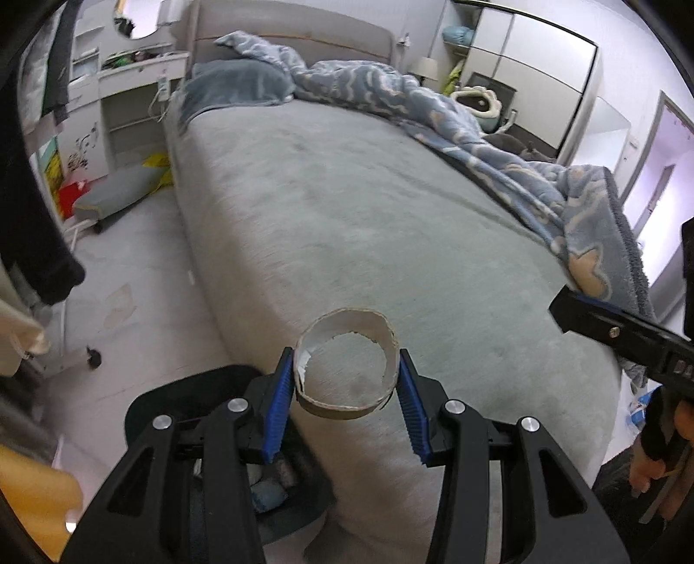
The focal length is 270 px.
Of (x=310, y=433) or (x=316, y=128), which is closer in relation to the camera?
(x=310, y=433)

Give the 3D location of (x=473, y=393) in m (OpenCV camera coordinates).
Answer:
(0.097, 0.080, 0.173)

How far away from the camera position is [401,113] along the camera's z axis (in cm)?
78.9

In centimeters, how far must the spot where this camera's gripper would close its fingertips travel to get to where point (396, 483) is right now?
10.8

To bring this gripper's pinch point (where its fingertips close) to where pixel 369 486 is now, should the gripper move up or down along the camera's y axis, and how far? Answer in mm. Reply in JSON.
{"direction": "down", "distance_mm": 117}

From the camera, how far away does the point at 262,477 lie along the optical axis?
16.11 inches

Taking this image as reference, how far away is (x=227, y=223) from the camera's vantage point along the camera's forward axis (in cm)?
31.5

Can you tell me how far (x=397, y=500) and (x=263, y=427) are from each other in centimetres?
14.6

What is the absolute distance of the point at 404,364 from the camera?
0.11 m

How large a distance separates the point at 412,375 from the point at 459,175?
0.57 metres

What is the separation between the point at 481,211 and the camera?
39.8cm

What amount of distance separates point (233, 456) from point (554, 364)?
11.28 inches

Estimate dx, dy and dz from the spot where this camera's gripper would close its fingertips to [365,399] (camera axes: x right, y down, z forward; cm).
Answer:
(1.5, 4.4, 4.6)

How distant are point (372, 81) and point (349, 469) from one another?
1.06 metres

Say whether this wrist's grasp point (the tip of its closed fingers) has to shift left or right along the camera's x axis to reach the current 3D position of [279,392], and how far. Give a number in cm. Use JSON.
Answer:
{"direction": "left", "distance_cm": 2.3}

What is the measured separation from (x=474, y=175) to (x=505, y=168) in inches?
3.22

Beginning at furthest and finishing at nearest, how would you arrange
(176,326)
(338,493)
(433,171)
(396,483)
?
(176,326) > (433,171) > (338,493) > (396,483)

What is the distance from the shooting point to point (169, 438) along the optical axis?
0.181 ft

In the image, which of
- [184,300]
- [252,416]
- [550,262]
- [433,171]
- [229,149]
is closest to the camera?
[252,416]

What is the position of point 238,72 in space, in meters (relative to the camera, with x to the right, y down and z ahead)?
(-0.375, -0.758, 0.653)

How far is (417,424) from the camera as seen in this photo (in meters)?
0.08

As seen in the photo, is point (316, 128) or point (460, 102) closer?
point (316, 128)

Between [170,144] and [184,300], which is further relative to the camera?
[170,144]

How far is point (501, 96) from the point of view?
56.81 inches

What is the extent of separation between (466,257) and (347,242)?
0.14 meters

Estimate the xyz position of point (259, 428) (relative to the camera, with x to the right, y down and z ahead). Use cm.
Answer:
(-2.6, 4.2, 6.9)

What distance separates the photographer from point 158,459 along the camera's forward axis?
46 millimetres
